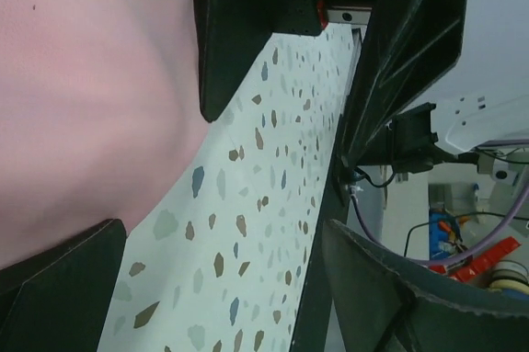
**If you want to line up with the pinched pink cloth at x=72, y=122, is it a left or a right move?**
left

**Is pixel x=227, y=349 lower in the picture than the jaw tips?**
yes

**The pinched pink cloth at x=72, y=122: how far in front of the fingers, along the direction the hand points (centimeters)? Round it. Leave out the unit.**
2

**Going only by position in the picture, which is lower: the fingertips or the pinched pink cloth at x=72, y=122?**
the fingertips

